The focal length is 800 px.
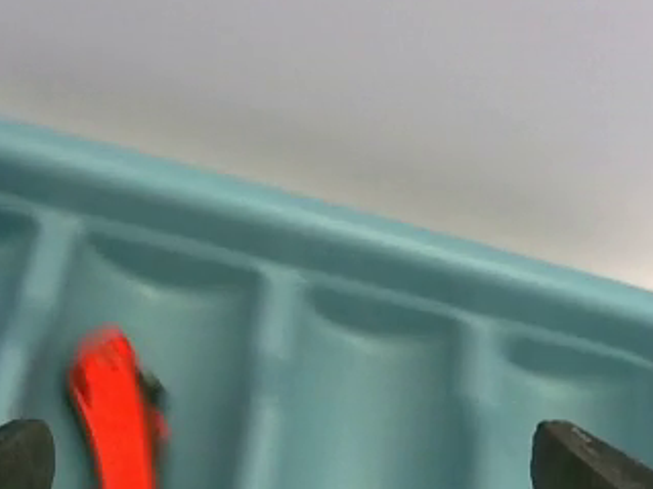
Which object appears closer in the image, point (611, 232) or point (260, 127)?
point (260, 127)

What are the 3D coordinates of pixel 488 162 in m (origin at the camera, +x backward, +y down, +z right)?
(-0.469, -0.046, 0.093)

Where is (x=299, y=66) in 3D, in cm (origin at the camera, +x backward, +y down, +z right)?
(-41.8, -8.8, -1.4)

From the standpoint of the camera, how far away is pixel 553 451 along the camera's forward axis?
134 millimetres

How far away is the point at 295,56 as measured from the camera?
0.413 metres

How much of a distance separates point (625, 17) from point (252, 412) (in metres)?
0.268

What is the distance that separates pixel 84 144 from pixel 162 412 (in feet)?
0.486

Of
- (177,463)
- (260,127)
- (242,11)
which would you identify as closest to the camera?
(242,11)

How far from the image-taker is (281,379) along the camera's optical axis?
0.459 m

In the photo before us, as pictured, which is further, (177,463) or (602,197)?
(602,197)

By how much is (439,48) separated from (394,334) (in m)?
0.173

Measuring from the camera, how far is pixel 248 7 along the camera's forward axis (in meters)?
0.389

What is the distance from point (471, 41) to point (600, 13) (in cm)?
5.8

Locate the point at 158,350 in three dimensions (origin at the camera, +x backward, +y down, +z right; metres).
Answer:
(-0.456, 0.062, -0.097)

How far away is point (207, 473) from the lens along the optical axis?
0.417m

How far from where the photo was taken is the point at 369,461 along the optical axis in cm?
45.7

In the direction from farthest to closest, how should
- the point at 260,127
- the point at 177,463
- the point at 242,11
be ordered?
the point at 260,127, the point at 177,463, the point at 242,11

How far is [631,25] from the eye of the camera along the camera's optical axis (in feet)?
1.225

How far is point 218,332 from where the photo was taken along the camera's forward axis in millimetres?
458

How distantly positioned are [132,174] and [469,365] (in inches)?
8.98

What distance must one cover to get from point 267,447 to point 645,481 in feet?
1.146

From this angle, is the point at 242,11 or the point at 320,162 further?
the point at 320,162

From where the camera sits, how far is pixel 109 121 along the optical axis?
18.53 inches
